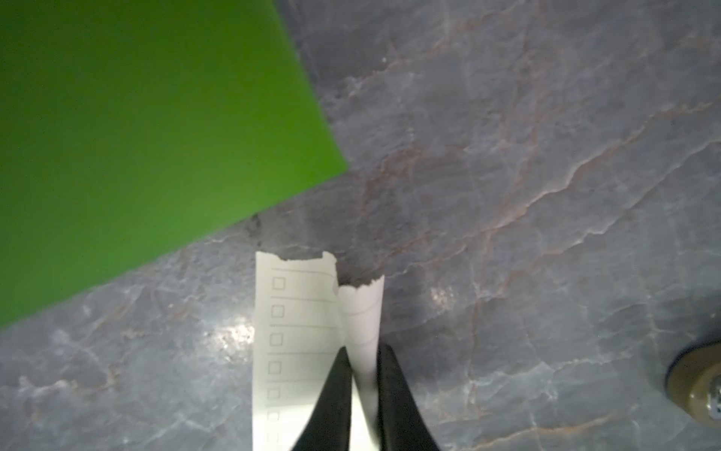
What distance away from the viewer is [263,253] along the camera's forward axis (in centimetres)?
8.8

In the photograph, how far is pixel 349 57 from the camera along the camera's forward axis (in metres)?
0.077

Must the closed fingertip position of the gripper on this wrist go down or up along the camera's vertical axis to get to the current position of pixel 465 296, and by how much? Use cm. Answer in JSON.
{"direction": "up", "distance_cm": 2.4}

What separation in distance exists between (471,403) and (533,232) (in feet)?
0.223

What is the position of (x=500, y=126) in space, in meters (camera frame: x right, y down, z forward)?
(0.045, -0.028, 0.082)

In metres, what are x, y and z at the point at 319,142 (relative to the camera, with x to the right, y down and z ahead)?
(-0.014, -0.023, 0.081)

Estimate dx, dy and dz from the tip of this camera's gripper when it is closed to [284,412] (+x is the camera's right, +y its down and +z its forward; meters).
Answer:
(-0.032, 0.020, 0.004)

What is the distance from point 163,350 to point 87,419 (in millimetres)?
43

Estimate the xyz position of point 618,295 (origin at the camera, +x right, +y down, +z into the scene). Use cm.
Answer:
(9.6, 2.7, 9.4)

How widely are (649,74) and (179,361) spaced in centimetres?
18.6

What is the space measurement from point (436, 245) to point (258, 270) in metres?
0.064

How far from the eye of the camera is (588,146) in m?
0.084

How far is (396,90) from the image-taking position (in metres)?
0.079

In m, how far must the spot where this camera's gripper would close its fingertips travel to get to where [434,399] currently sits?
0.033

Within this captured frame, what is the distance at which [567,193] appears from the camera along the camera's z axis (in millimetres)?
87

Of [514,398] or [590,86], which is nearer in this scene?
[590,86]

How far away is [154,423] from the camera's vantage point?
99 millimetres

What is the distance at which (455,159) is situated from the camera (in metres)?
0.084

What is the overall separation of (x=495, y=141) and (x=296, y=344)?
0.096 meters

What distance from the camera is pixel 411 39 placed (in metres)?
0.077

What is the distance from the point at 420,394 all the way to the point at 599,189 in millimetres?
96

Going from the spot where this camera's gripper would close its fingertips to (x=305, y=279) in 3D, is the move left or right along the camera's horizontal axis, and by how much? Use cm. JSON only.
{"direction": "left", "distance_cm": 2.1}

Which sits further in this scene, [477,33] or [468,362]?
[468,362]

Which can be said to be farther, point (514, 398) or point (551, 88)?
point (514, 398)

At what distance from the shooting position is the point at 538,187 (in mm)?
86
